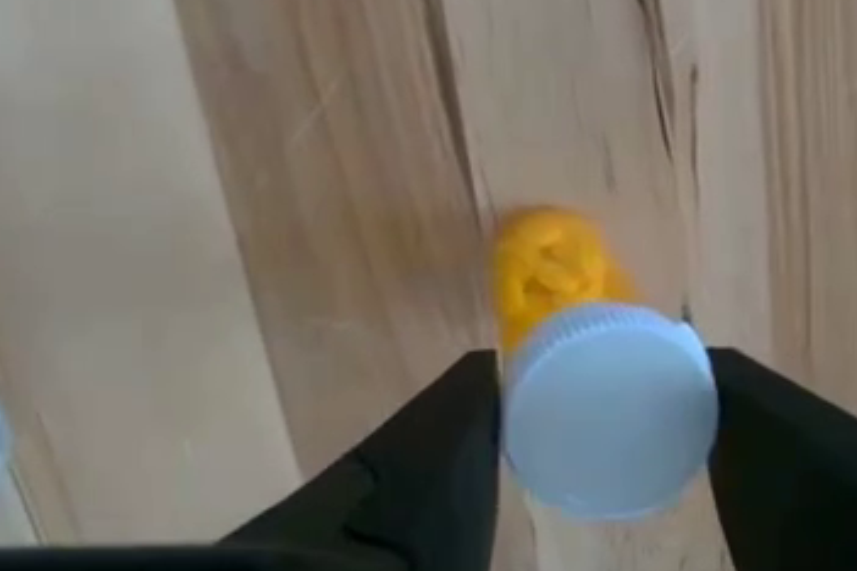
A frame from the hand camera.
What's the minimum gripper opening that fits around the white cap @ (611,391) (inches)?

1.0 in

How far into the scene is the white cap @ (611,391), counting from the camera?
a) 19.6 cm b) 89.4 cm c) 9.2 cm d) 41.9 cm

c) 9.2 cm

